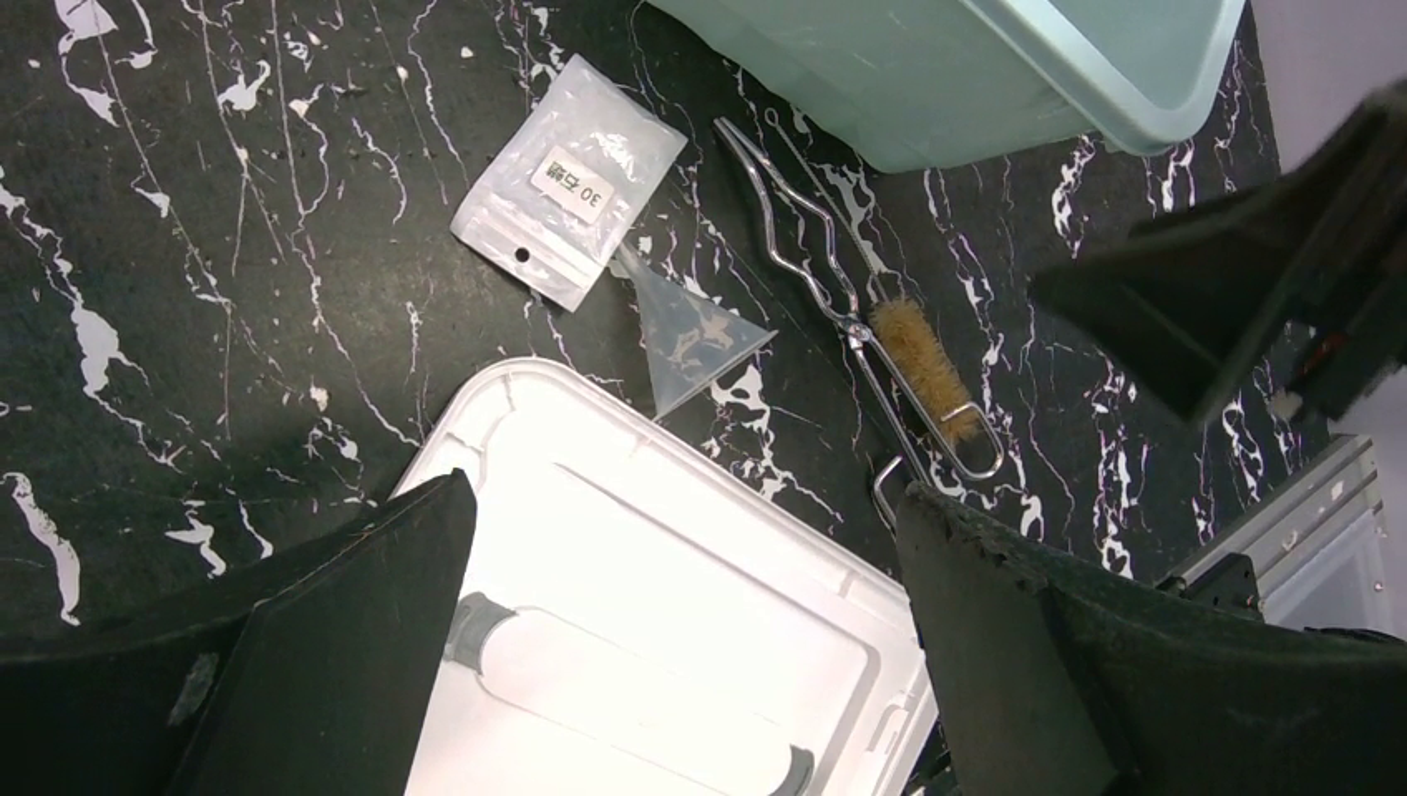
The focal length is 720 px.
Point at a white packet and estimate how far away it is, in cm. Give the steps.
Location: (564, 189)
Endpoints: (510, 142), (632, 223)
Apparent size = √((632 - 510)² + (223 - 142)²) = 146 px
Actual size ≈ 5.8 cm
Distance from the camera = focal length · actual size / apparent size = 720 · 5.8 / 146 = 28.6 cm
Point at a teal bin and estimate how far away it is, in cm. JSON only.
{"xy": [939, 82], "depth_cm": 27.2}
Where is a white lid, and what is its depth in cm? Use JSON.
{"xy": [701, 662], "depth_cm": 33.1}
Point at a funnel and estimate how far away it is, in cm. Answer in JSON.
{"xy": [701, 339], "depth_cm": 32.9}
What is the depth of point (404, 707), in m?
0.116
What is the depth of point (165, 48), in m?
0.241
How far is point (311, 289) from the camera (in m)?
0.262
